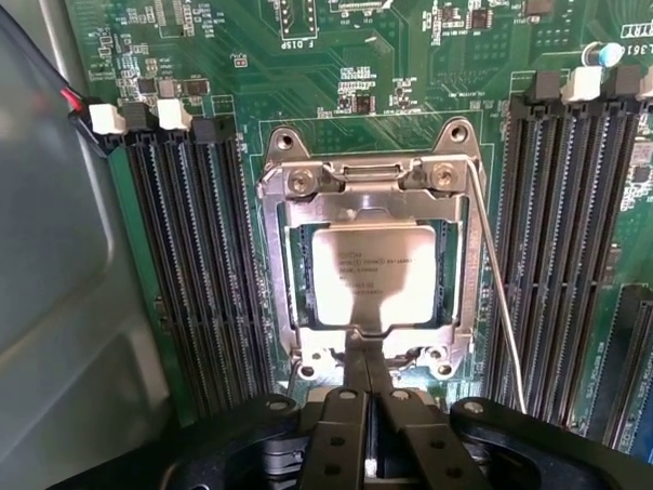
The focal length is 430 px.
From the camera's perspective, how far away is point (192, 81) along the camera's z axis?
0.134 meters

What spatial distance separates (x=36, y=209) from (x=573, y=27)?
162 millimetres

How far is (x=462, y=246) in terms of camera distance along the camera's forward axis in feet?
0.480

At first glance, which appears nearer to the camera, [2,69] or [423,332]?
[2,69]

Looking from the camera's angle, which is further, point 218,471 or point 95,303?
point 95,303

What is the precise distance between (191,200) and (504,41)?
11.3 centimetres

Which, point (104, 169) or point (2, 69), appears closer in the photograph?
point (2, 69)

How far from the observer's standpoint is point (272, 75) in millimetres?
132

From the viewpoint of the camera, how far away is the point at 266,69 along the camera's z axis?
0.132 m

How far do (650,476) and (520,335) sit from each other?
89 millimetres

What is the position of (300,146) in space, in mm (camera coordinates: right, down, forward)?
(-9, -32, 140)

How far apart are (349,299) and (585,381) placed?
10.6 cm

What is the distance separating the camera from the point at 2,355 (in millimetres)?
107

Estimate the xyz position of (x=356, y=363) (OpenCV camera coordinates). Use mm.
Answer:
(9, 38, 135)

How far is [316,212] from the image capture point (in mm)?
142

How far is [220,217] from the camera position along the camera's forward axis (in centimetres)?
15.3

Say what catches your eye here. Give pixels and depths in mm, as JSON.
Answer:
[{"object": "socket", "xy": [278, 263], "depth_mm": 155}, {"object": "cpu", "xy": [372, 274], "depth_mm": 149}]

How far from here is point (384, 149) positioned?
0.458 feet
